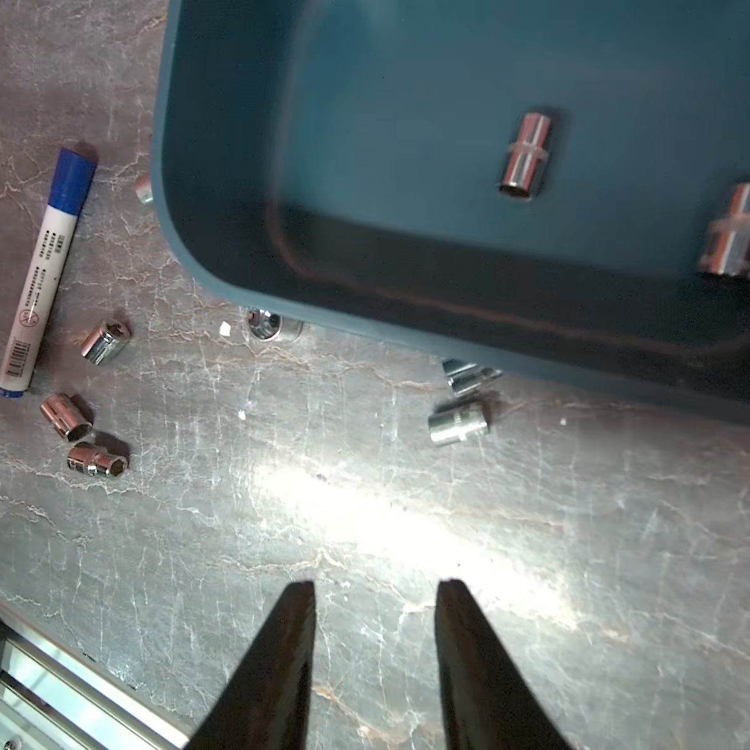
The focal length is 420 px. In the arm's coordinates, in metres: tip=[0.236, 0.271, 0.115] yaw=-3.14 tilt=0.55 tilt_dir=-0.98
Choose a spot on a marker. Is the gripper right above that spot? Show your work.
Marker: at (74, 167)
Going straight down, the gripper lands at: (443, 483)
Offset right in the picture ≈ -0.206 m
Offset up in the picture ≈ 0.151 m
Picture right, in the arm's axes = (cos(yaw), sin(yaw)) = (cos(-3.14), sin(-3.14)) = (-1.000, -0.002)
Picture up, in the arm's axes = (-sin(yaw), cos(yaw)) = (0.002, -1.000)
Move = offset right · picture right + offset up · picture up = -0.206 · (-1.000, -0.002) + 0.151 · (0.002, -1.000) = (0.206, -0.151) m
New position = tip + move = (0.236, 0.271) + (0.206, -0.151) = (0.442, 0.120) m
Length of the move = √(0.206² + (-0.151)²) = 0.255 m
Lined up (within 0.02 m)? 0.255 ≥ 0.02, so no
